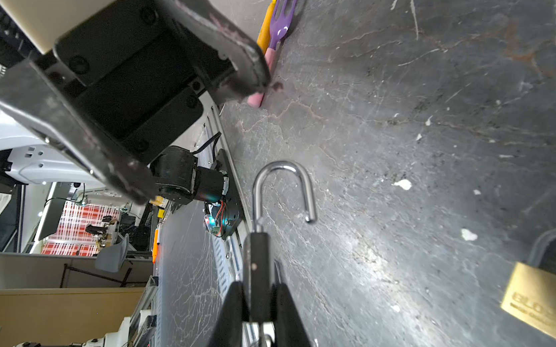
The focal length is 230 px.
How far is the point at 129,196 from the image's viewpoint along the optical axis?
0.209ft

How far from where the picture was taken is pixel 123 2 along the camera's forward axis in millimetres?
98

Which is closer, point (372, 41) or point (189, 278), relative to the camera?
point (372, 41)

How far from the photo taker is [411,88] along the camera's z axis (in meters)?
0.209

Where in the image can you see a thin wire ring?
[260, 346]

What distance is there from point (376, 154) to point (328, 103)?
98 mm

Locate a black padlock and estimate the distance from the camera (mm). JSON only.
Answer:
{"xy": [259, 277], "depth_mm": 80}

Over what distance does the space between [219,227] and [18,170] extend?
305 millimetres

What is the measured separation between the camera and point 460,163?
0.562ft

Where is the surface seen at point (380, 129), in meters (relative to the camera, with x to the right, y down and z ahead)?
(0.097, -0.040, 0.224)

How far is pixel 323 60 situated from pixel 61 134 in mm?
310

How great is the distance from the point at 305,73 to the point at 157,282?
0.720 meters

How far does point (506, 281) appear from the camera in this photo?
0.144 m

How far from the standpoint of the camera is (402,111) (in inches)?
8.33

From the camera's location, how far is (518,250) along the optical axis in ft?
0.469

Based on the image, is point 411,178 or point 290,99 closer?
point 411,178

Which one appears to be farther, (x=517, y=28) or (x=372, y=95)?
(x=372, y=95)

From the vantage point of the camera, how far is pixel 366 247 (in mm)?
211

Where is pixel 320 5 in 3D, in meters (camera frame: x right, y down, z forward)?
(0.064, -0.243, 0.343)
